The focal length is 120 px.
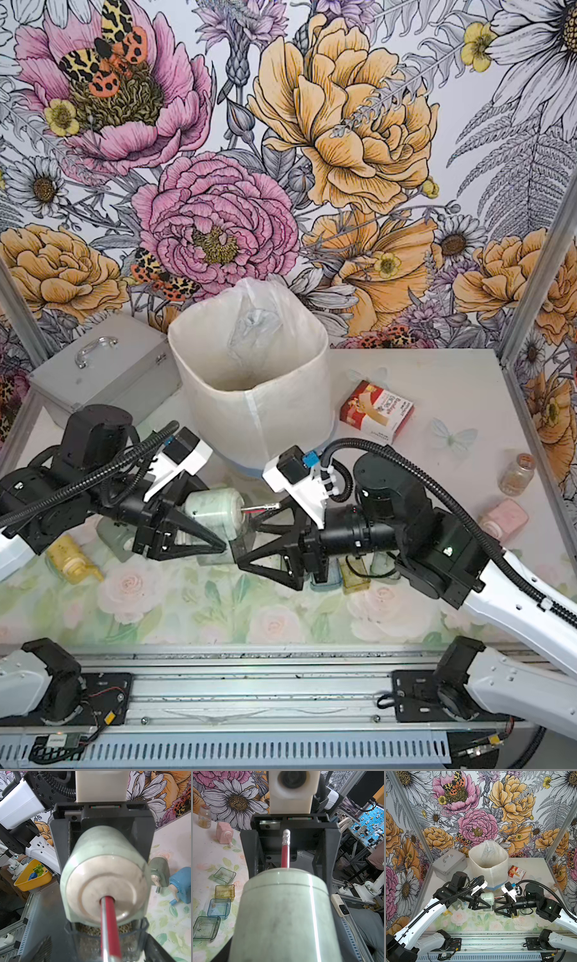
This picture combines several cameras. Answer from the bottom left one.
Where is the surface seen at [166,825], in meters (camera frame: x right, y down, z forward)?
(0.355, -0.190, 0.609)

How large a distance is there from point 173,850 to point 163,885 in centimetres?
18.0

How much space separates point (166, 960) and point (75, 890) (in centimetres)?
6.1

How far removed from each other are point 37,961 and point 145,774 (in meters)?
0.683

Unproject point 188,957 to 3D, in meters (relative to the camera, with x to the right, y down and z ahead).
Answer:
(0.218, 0.200, 0.277)

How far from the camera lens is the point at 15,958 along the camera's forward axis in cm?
53.2

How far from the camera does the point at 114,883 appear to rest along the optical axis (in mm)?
62

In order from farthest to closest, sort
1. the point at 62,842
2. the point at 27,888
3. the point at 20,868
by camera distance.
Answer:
1. the point at 20,868
2. the point at 27,888
3. the point at 62,842

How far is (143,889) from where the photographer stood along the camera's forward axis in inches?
2.58

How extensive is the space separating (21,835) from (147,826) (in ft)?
1.023

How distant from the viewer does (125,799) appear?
12.3 cm

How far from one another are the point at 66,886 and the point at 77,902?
1.0 cm

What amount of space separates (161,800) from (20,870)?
117.4cm

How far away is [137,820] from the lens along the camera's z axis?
10.8 cm

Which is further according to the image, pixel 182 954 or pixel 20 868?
pixel 20 868

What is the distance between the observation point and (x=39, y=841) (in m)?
0.337

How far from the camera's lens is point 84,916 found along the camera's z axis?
2.80 inches

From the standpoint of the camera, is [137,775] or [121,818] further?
[137,775]

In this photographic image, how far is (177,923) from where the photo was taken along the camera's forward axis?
33.0 centimetres

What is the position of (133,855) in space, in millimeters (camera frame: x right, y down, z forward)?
(20, -5, 63)

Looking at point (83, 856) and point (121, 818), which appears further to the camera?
point (121, 818)

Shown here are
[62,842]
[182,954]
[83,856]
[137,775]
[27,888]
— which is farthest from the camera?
[27,888]

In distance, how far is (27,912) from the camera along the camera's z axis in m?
0.726
